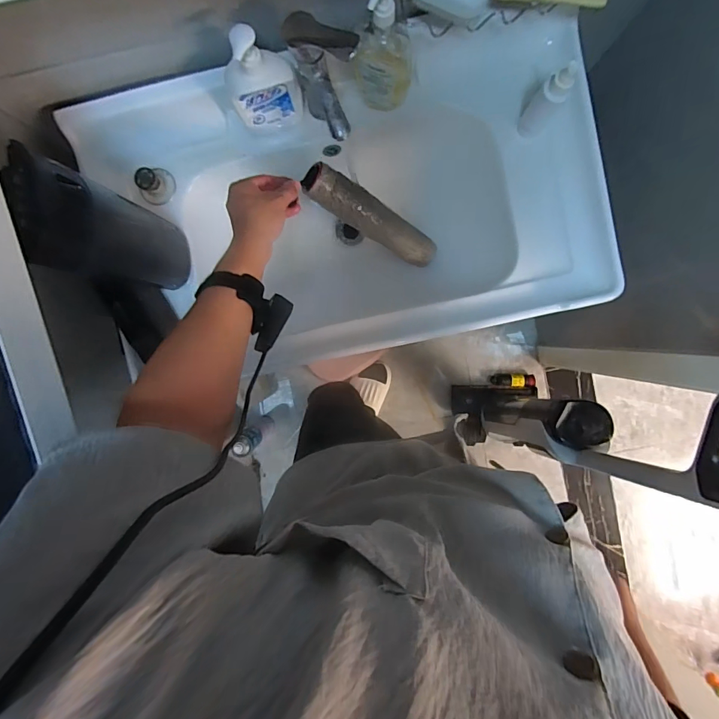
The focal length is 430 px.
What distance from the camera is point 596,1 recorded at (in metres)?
0.542

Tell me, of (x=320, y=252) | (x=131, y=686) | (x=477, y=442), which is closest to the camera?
(x=131, y=686)

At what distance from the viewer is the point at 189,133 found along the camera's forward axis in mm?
677

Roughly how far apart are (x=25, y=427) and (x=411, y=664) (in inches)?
12.73

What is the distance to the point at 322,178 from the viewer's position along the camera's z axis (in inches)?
24.13

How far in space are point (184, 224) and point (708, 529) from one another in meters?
1.877

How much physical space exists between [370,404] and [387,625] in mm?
1231

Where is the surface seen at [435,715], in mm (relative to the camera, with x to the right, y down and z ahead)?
(29, 136, 164)

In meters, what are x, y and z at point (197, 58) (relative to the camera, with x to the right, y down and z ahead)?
(-0.237, -0.442, 0.621)

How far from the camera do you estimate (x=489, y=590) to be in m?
0.271

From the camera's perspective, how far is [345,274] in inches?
33.09

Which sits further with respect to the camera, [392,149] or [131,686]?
[392,149]

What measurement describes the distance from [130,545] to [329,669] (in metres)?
0.101

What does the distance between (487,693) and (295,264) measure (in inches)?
29.92

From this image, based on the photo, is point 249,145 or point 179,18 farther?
point 249,145

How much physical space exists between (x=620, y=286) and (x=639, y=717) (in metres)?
0.591

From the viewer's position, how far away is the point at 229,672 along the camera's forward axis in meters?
0.147

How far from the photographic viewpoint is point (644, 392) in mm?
1450

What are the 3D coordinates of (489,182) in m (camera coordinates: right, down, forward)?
(0.218, -0.297, 0.711)

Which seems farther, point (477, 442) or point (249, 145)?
point (477, 442)

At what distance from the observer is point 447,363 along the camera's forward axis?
4.720 feet

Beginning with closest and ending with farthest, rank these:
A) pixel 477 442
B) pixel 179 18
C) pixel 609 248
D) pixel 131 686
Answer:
pixel 131 686
pixel 179 18
pixel 609 248
pixel 477 442

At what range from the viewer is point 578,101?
639 millimetres
